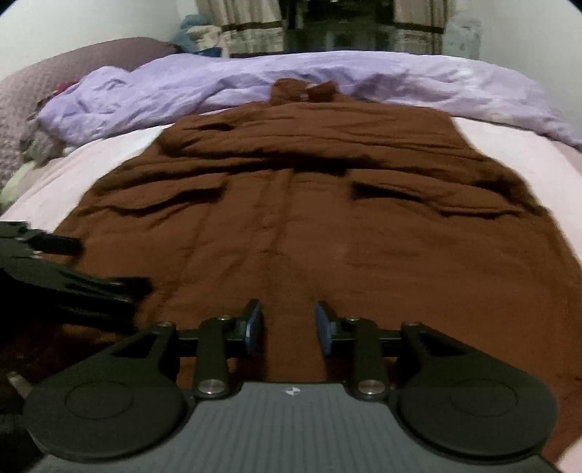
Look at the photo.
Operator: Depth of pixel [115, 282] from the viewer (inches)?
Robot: It's roughly 5.6 in from the lens.
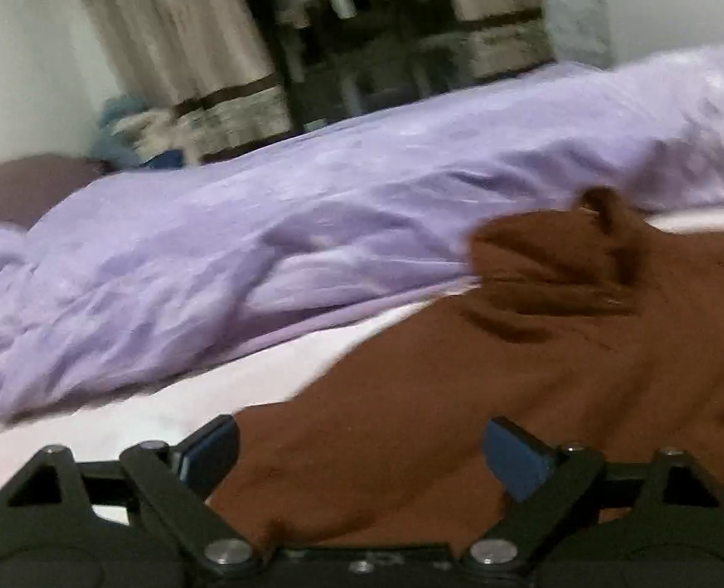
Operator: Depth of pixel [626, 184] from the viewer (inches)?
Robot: It's roughly 13.1 in from the lens.
